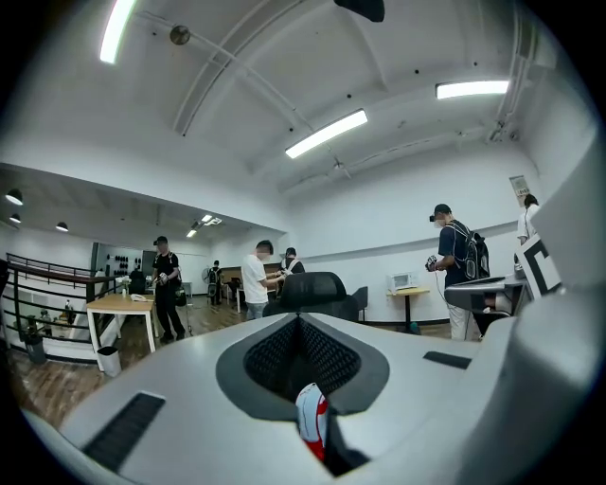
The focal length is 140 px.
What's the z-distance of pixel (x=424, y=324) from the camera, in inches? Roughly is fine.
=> 73in.
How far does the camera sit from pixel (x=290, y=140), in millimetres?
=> 2310mm.
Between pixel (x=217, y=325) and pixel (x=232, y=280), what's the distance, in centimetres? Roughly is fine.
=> 160cm.
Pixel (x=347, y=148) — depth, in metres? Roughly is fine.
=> 2.40m.
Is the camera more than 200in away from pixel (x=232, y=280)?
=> No.
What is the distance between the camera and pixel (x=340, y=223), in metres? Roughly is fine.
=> 2.98m.
